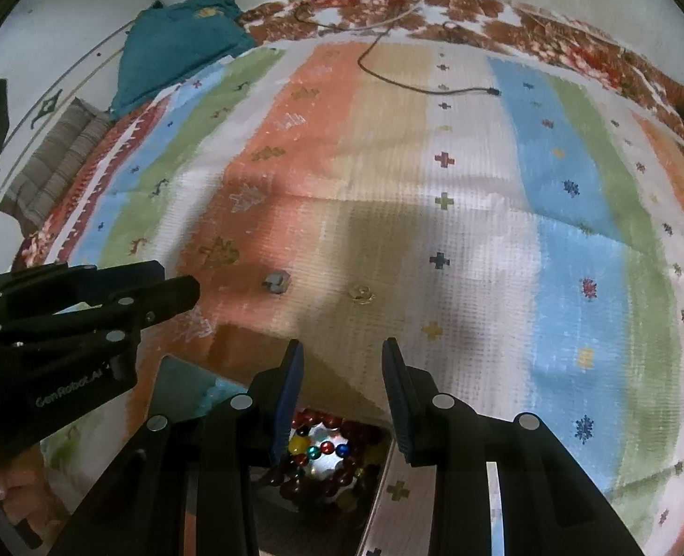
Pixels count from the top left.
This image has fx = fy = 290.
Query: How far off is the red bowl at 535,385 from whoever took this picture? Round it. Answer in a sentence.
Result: No red bowl in view, so I can't say.
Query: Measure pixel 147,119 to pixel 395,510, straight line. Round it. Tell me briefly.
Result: Around 71 cm.
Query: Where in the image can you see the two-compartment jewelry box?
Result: 368,510
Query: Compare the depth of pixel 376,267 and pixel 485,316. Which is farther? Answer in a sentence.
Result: It would be pixel 376,267.
